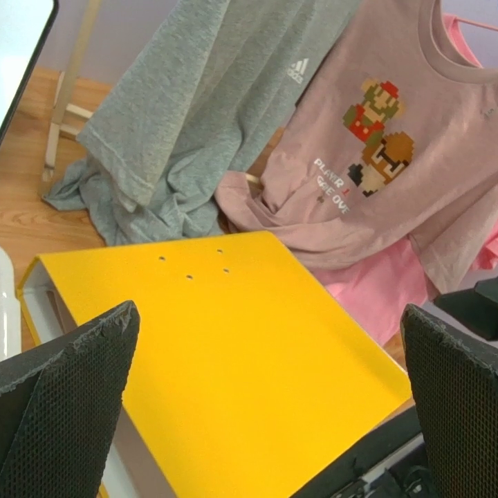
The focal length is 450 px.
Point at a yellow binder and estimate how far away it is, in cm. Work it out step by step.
Pixel: (263, 384)
Opposite edges: (126, 246), (321, 469)
Apparent size = √((321 - 126)² + (469 - 246)²) = 296 px
Real size ≈ 27.8 cm
Depth = focal length · real size / apparent size = 450 · 27.8 / 296 = 42.3 cm
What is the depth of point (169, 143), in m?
0.48
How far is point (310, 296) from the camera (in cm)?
54.9
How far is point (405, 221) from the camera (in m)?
0.67
